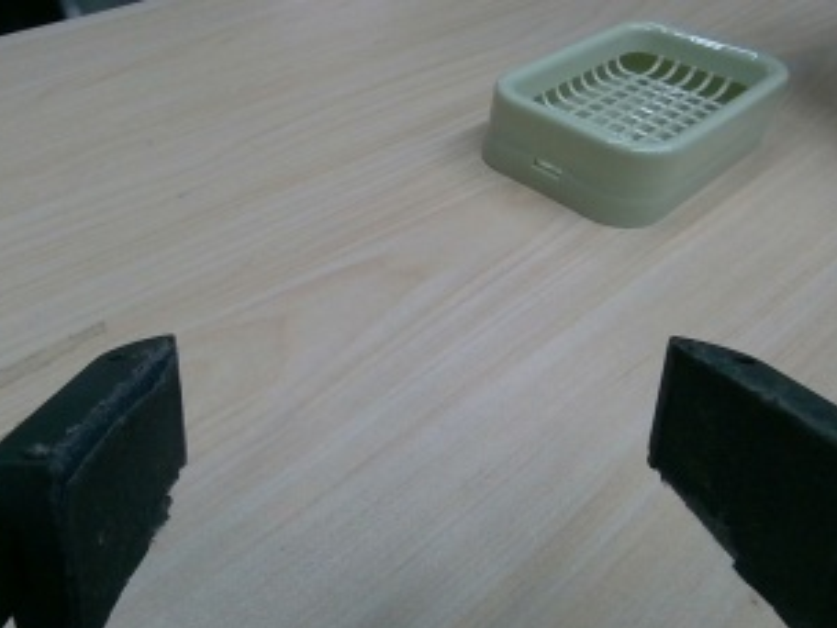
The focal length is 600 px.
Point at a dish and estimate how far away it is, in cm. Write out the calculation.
Position in the image: (637, 117)
Edge pixels: (495, 86), (739, 154)
Apparent size = sqrt((739 - 495)^2 + (154 - 86)^2) = 253 px
Physical size: about 11.3 cm
Distance from the camera = focal length * physical size / apparent size = 600 * 11.3 / 253 = 26.8 cm
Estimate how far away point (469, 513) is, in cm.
16.2
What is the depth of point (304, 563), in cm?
15.4
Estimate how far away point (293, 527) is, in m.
0.161
